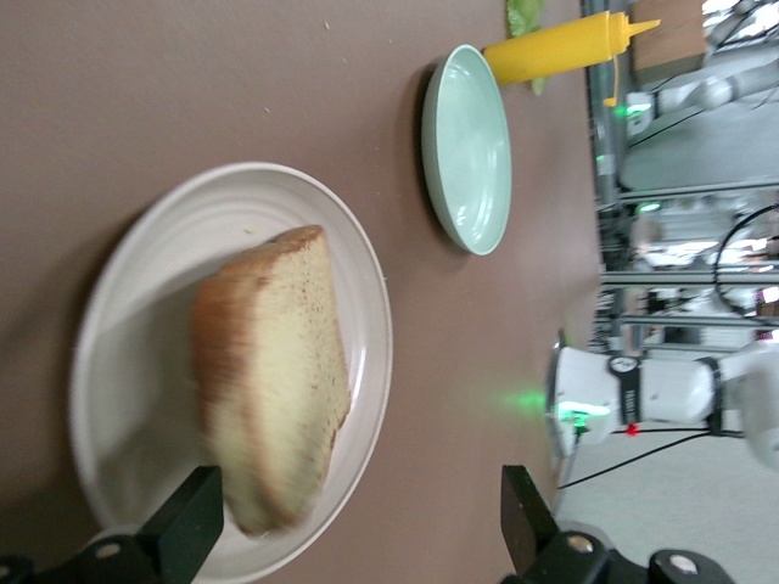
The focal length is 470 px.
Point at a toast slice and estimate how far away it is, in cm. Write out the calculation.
Pixel: (272, 376)
Edges: (252, 250), (293, 523)
Apparent size = sqrt((293 - 252)**2 + (523 - 250)**2) = 276 px
True size ~ 11.6 cm
Depth = focal length * true size / apparent size = 470 * 11.6 / 276 = 19.8 cm
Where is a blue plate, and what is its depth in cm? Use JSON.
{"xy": [466, 149], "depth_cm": 50.3}
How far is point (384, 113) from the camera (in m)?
0.37
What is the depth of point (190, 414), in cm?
21.3
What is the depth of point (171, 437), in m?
0.20
